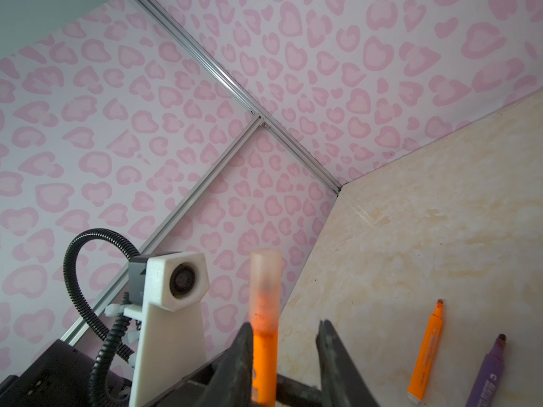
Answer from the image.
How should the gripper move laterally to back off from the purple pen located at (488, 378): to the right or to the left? left
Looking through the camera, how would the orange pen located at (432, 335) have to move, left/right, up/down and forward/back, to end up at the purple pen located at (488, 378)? right by 1.5 cm, down by 0.5 cm and back by 6.4 cm
